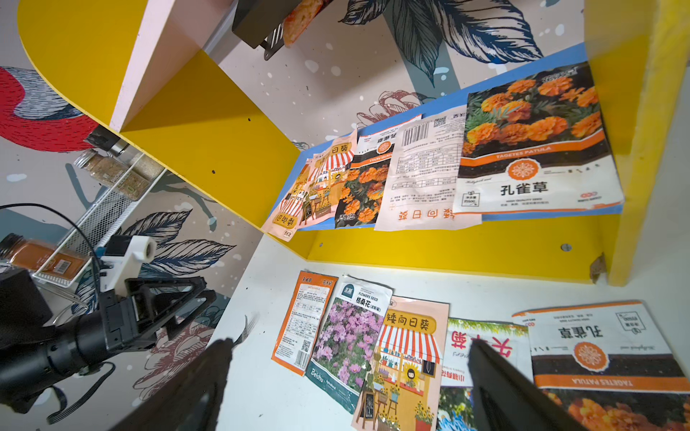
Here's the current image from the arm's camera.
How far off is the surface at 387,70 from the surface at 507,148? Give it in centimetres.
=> 37.3 cm
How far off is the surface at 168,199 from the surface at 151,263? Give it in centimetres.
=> 16.4 cm
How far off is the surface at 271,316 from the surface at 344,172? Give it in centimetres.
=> 36.1 cm
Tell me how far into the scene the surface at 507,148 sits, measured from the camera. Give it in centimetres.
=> 24.3 cm
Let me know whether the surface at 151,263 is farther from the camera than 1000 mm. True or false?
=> False
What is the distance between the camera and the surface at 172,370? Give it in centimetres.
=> 65.1 cm
